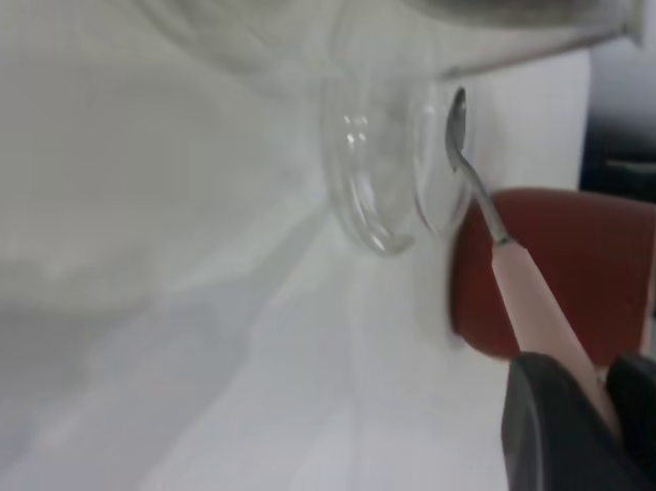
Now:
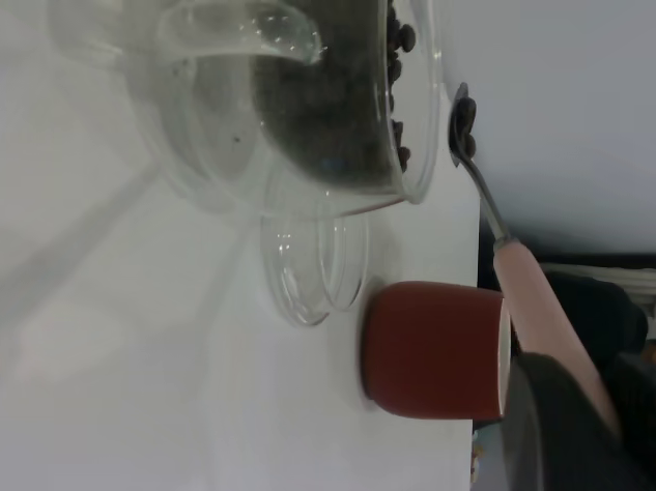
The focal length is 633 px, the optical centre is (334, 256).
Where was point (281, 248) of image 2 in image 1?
[351, 138]
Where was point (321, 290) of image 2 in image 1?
[407, 201]
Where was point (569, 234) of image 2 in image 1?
out of view
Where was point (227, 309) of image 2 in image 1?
[264, 239]
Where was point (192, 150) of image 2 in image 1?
out of view
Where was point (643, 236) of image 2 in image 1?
out of view
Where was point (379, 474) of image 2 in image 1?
[466, 424]
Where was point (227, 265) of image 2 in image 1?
[264, 168]
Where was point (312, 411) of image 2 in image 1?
[389, 367]
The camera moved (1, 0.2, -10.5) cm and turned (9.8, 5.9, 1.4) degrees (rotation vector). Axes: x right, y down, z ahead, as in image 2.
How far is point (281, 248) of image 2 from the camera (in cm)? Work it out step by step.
Match in image 1: (351, 138)
Lens distortion: small
Corrected for the turn = (351, 138) rotated by (-9.8, -5.9, -1.4) degrees = (284, 248)
Disparity in x = 284 - 281 = 3 px, too small to triangulate
Depth ≈ 30.9 cm
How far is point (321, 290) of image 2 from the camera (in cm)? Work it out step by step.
Match in image 1: (407, 201)
Lens distortion: small
Corrected for the turn = (407, 201) rotated by (-9.8, -5.9, -1.4) degrees = (341, 309)
Disparity in x = 341 - 321 = 20 px
Pixels from centre = 341 - 334 = 7 px
Depth = (focal length * move right - pixels from centre * move ahead) / disparity = (633 * 1 - 7 * (-10.5)) / 20 = (633 - (-73.5)) / 20 = 706.5 / 20 = 35.3 cm
